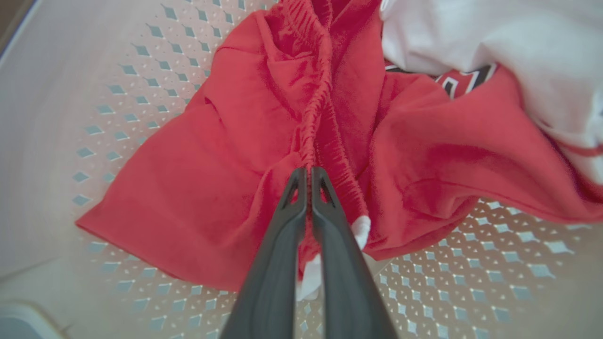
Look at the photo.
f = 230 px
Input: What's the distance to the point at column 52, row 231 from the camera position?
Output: 84mm.
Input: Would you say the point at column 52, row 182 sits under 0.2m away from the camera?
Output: Yes.
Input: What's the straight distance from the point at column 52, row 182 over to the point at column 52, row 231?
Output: 19mm.
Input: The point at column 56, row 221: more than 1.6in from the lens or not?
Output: Yes.
